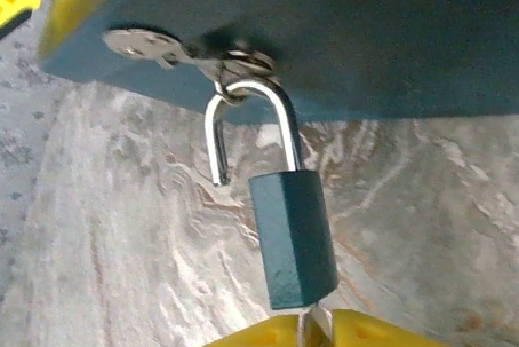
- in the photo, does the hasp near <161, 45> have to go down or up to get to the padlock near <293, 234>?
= down
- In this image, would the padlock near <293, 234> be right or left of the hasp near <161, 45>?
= right
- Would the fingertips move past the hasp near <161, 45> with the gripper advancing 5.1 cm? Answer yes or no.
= yes
